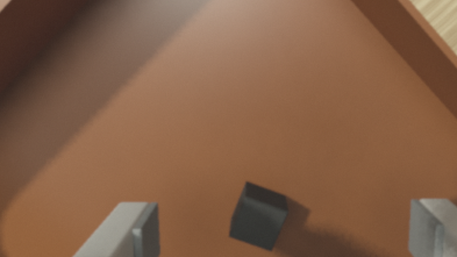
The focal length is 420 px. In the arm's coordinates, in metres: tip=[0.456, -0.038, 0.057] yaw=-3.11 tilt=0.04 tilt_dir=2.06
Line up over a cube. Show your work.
Cube: at (258, 216)
Spot straight below the gripper: (275, 164)
Offset right in the picture: about -0.009 m
Offset up in the picture: about -0.017 m
Picture right, in the arm's axes = (cos(yaw), sin(yaw)) = (cos(-3.11), sin(-3.11)) = (-1.000, -0.032)
Picture up, in the arm's axes = (-sin(yaw), cos(yaw)) = (0.032, -1.000)
Move = offset right * picture right + offset up * picture up = -0.009 * (-1.000, -0.032) + (-0.017) * (0.032, -1.000) = (0.008, 0.017) m
New position = tip + move = (0.456, -0.038) + (0.008, 0.017) = (0.464, -0.021) m
Distance to move = sqrt(0.008^2 + 0.017^2) = 0.019 m
Lined up already (within 0.02 m)? 0.019 < 0.02, so yes
